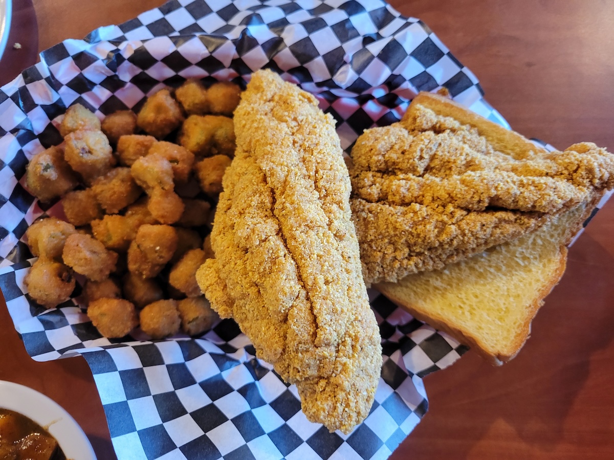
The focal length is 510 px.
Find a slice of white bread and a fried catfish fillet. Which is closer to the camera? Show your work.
Slice of white bread: at (491, 289), depth ≈ 30.8 cm
Fried catfish fillet: at (294, 254), depth ≈ 24.4 cm
Depths: 24.4 < 30.8
Answer: fried catfish fillet
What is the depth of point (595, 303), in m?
0.34
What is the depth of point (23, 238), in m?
0.31
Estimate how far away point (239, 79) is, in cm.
33.2
